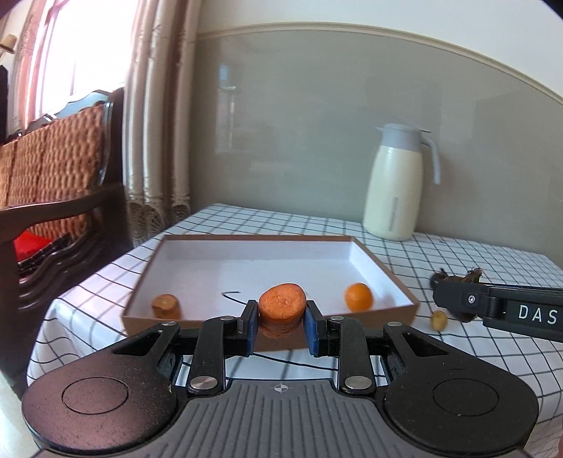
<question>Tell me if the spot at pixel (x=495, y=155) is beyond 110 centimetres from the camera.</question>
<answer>Nope.</answer>
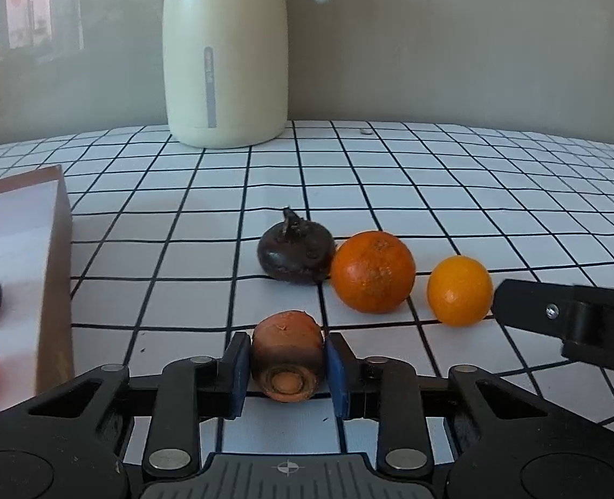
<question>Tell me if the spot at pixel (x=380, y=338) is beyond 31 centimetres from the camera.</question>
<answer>Nope.</answer>
